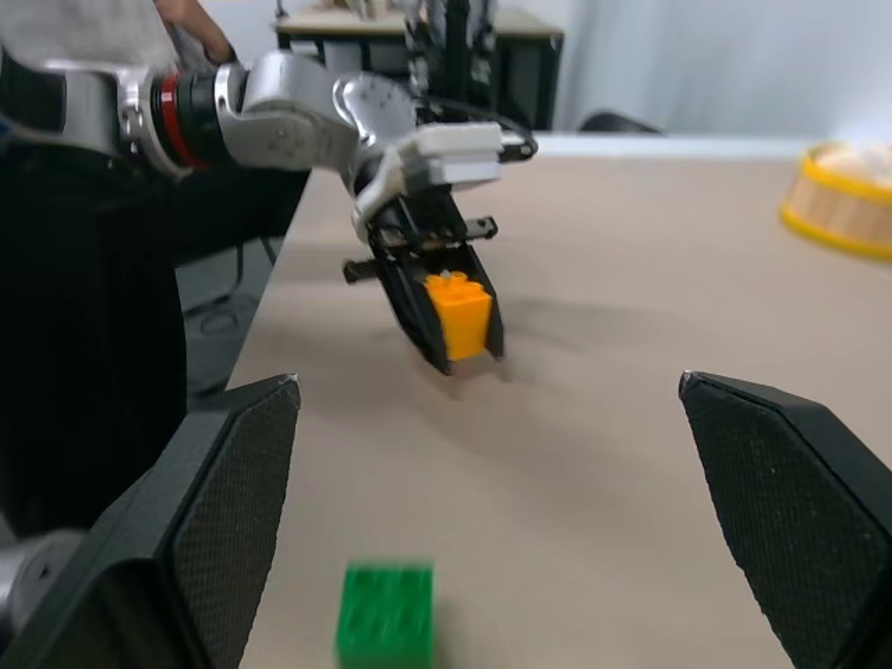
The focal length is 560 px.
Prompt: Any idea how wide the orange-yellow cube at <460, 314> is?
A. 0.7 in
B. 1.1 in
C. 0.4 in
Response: B

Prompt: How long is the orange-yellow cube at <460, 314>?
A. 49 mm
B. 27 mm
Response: A

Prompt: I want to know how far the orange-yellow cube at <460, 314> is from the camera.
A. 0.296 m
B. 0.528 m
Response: A

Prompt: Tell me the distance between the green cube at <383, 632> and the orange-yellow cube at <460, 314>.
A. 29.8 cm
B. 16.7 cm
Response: B

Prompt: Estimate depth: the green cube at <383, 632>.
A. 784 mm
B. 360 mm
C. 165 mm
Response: C

